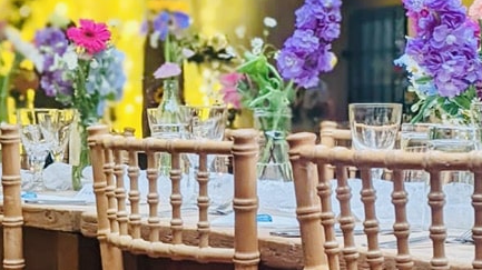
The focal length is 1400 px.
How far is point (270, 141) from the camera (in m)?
2.459
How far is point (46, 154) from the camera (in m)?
2.664
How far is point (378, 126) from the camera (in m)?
1.957
